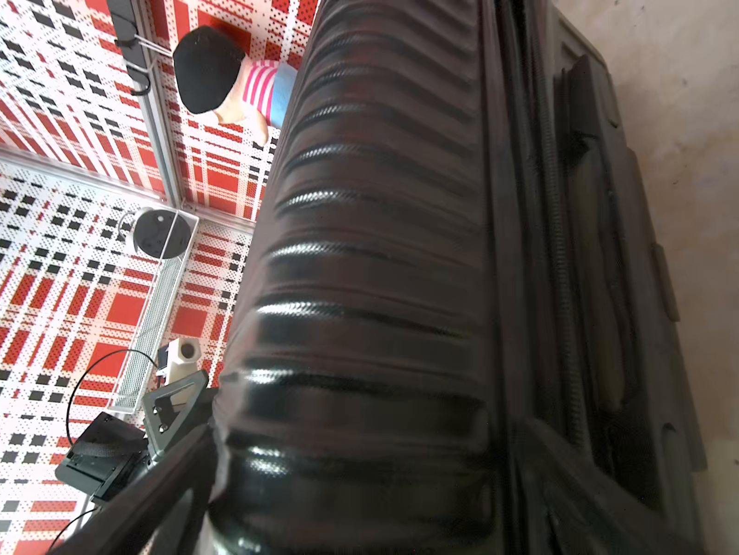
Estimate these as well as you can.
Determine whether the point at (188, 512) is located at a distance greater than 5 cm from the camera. Yep
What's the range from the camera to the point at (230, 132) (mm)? 623
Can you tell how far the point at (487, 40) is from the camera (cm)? 13.8
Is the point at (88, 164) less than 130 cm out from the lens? Yep
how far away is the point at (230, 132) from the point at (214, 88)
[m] 0.204
